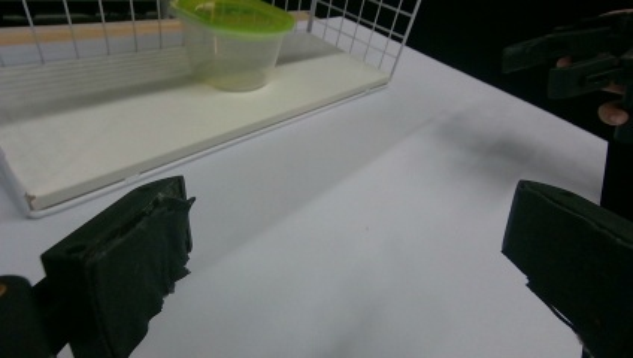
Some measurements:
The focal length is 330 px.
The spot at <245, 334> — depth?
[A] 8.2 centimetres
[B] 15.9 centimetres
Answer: B
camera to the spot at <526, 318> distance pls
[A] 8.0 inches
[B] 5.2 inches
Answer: A
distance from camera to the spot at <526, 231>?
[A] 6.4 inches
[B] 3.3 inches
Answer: B
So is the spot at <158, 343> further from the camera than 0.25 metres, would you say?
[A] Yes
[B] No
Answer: B
